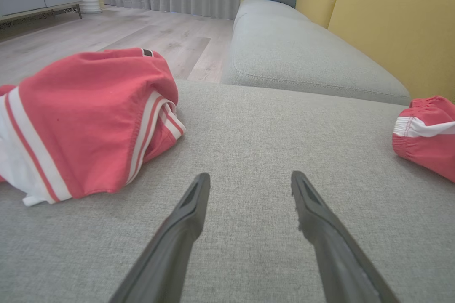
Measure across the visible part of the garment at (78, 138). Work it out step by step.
Actual size ≈ 10.4 cm
Endpoints: (63, 58), (89, 194)
Apparent size = √((89 − 63)² + (194 − 58)²) = 138 px
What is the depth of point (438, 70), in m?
0.56
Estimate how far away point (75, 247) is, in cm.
13.7
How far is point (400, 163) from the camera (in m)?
0.23
